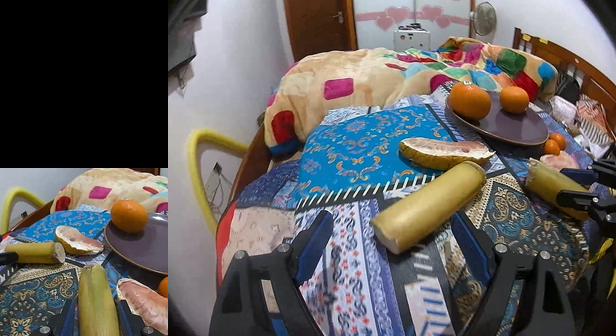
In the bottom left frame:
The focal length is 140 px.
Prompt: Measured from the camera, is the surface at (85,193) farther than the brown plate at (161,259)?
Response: Yes.

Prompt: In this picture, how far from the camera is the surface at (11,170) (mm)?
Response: 969

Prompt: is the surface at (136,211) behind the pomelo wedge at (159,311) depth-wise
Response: Yes.

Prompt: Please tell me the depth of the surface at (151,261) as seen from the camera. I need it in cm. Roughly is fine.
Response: 17

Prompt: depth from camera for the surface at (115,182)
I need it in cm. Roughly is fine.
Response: 61

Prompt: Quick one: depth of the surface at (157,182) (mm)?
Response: 680

